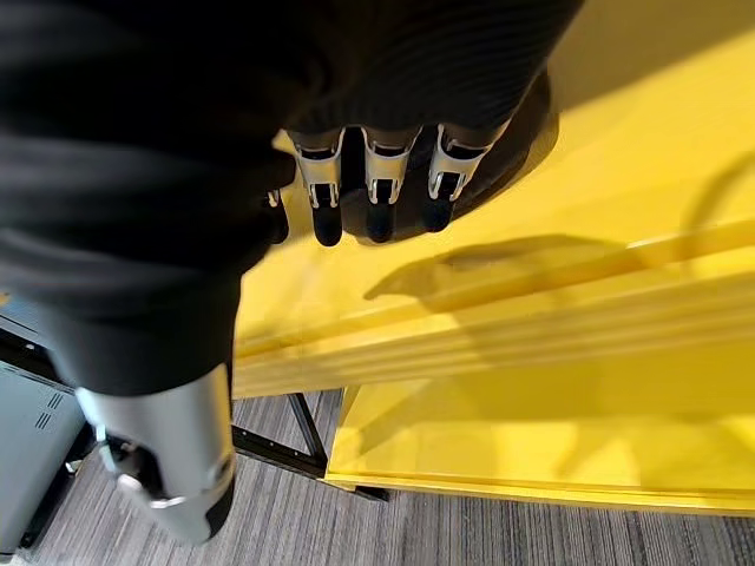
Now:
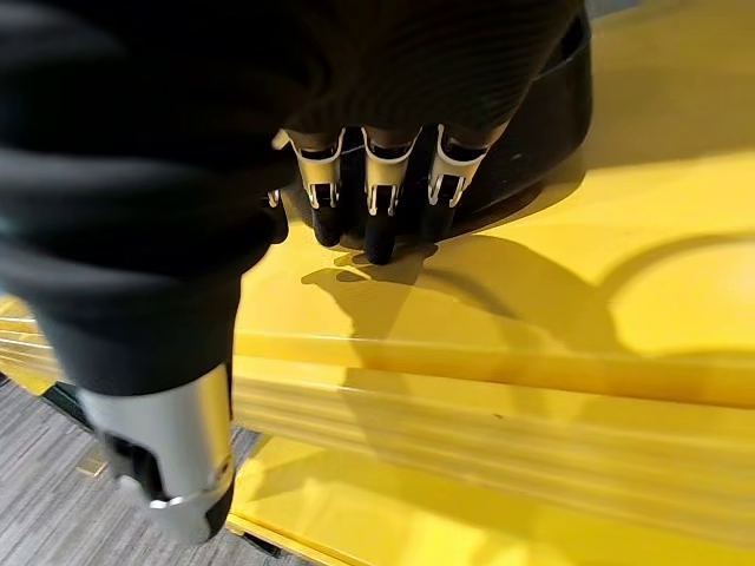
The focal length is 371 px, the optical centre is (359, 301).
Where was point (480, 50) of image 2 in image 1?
on the gripper
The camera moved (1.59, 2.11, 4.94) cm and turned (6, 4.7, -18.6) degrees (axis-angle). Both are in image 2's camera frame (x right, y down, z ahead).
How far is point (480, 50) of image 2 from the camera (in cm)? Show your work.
Match in image 1: it moves with the camera, so can't triangulate
Estimated depth ≈ 6.4 cm
